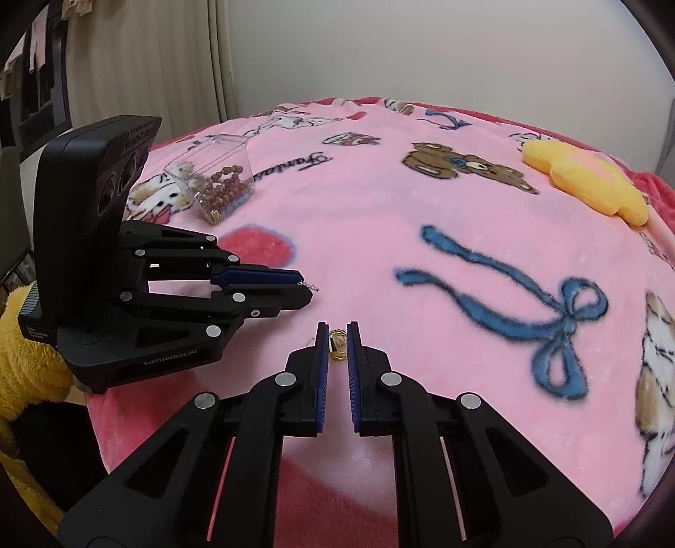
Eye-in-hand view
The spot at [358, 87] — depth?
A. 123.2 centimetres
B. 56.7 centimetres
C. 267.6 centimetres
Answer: A
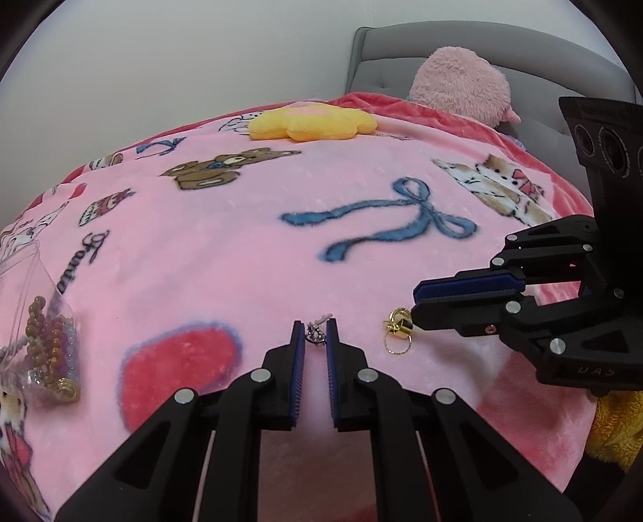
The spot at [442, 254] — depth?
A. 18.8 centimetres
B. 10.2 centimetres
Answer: A
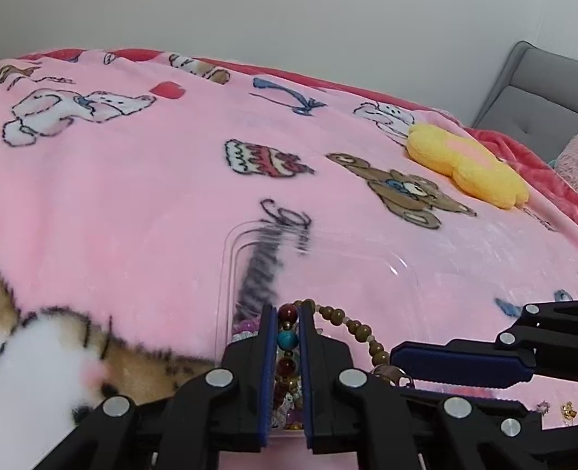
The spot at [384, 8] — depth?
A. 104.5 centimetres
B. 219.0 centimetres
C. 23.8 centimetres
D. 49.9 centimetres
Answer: A
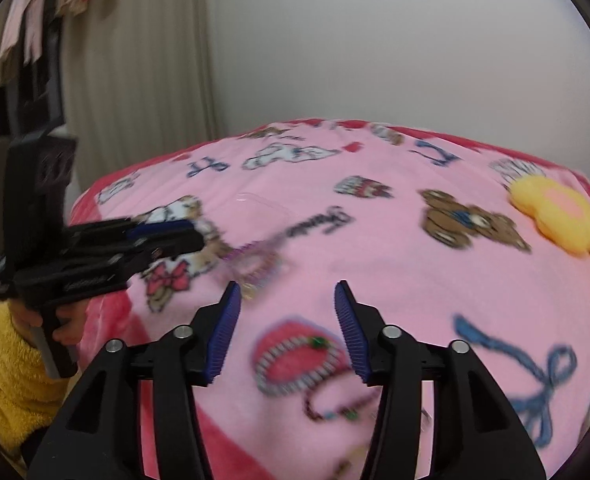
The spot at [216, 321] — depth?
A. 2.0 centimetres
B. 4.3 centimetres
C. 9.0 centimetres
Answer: C
